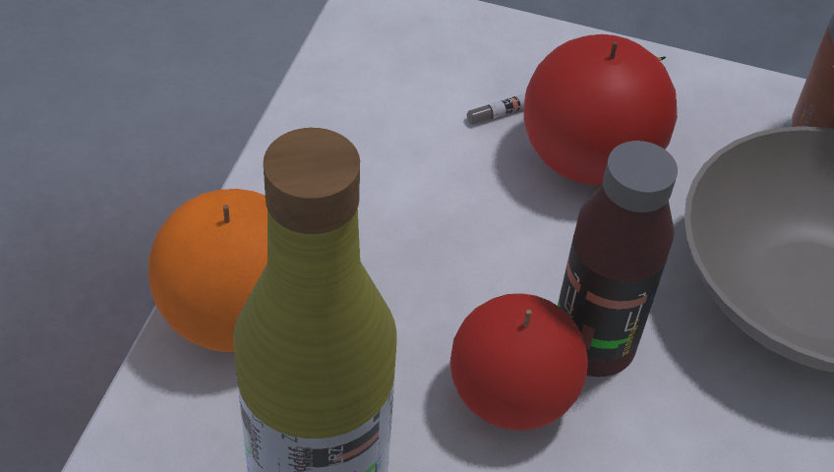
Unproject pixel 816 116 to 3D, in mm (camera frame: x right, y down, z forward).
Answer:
(222, -66, 685)

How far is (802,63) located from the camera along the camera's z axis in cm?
103.1

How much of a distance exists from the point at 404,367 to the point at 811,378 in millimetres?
205

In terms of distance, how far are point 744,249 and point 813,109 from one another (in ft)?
0.299

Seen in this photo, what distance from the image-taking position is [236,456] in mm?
575

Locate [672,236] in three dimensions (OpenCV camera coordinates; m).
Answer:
(0.114, 0.000, 0.553)

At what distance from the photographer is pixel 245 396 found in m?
0.456

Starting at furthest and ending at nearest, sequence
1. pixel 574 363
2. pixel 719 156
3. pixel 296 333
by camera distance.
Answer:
pixel 719 156 → pixel 574 363 → pixel 296 333

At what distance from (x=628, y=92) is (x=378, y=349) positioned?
264 mm

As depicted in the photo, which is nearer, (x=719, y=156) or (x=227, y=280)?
(x=227, y=280)

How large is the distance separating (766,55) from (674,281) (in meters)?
0.447

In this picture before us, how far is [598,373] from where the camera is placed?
2.006ft

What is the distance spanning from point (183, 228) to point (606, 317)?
0.201 m

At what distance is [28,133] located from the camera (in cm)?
162.6

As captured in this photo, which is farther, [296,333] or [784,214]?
[784,214]

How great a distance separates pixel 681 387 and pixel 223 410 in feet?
0.737

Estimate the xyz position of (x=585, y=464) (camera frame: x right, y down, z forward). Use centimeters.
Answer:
(7.9, 10.8, 58.2)

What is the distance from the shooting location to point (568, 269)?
0.579 m

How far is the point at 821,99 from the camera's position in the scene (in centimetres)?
67.7

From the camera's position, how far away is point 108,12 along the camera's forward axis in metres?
1.787

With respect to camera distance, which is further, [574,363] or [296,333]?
[574,363]

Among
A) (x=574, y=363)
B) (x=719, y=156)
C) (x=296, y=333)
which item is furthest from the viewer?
(x=719, y=156)

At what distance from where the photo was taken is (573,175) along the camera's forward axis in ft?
2.193
